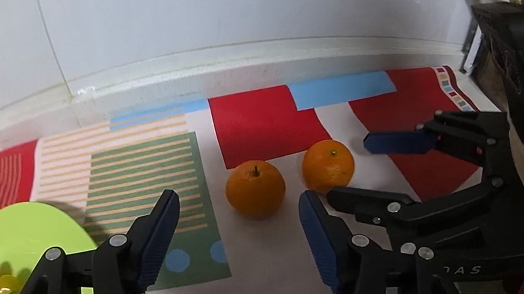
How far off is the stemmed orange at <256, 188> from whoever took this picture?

Approx. 14.7 cm.

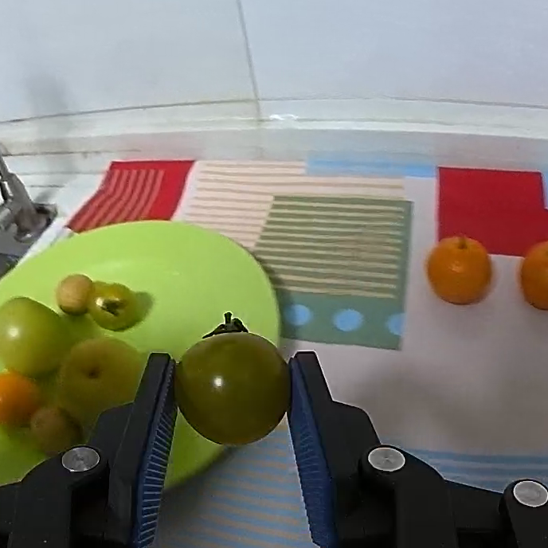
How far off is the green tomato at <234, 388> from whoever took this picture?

Approx. 10.5 cm.

